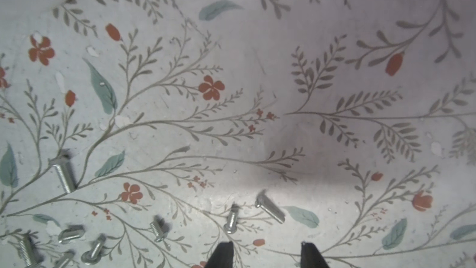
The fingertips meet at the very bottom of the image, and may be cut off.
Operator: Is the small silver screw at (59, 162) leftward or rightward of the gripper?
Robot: left
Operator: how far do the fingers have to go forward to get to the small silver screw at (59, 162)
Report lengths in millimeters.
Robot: 46
